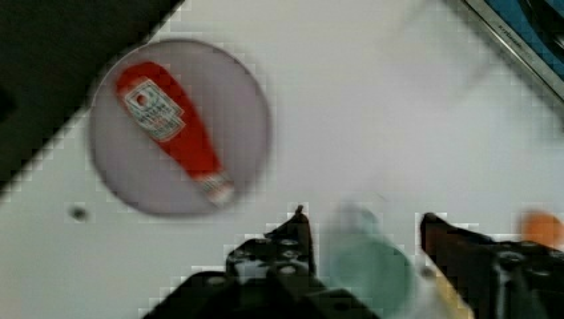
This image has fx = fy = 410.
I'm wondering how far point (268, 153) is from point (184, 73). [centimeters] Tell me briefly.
Measured in 3D, the distance from point (184, 73) to point (268, 153) is 11.4 centimeters.

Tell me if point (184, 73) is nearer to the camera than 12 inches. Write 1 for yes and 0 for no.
0

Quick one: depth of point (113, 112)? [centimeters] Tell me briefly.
The camera is separated from point (113, 112) by 41.0 centimeters.

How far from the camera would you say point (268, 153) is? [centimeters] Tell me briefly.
The distance between the lens and point (268, 153) is 41.5 centimeters.

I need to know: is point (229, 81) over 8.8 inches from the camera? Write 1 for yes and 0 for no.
1

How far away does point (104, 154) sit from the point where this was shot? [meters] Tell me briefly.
In camera coordinates, point (104, 154) has a depth of 0.414 meters.

